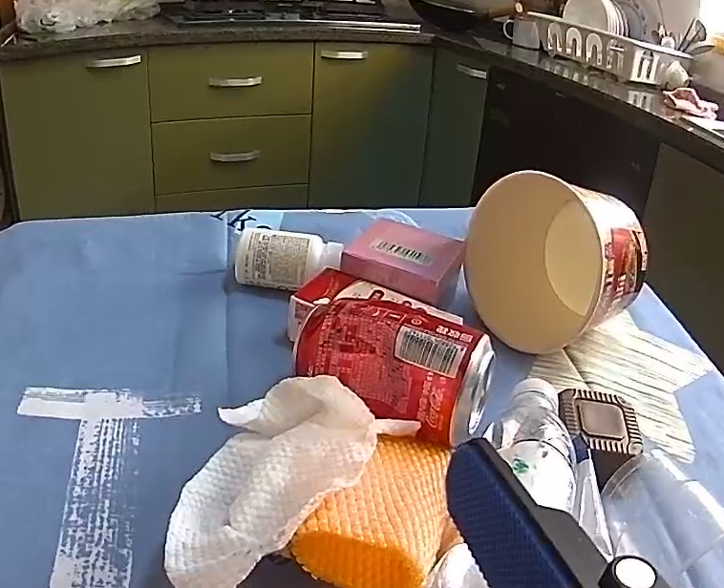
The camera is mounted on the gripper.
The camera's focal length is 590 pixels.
(1) Where in the image do you see a white bottle, and how far from the camera (in centimeters)? Format: JSON
Solution: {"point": [279, 258], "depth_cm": 45}
(2) what is distance of the spot at (470, 38) to the camera
[centimeters] A rough figure will do. Format: JSON
Solution: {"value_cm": 167}
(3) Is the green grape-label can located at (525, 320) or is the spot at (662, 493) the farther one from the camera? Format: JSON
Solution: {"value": null}
(4) Checking: how far is the spot at (92, 488) from the blue tablecloth located at (52, 346) in centimeters? A rough figure will do. Format: JSON
Solution: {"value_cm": 14}
(5) Check whether the camera can see a white paper towel. Format: JSON
Solution: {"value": true}
(6) I'm trying to figure out how much farther back the spot at (474, 183) is than the spot at (412, 424). Any idea in centimeters? A rough figure will do. Format: JSON
Solution: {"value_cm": 134}
(7) Depth to the pink box located at (404, 261), please. [centimeters] A rough figure will do. Format: JSON
Solution: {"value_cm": 43}
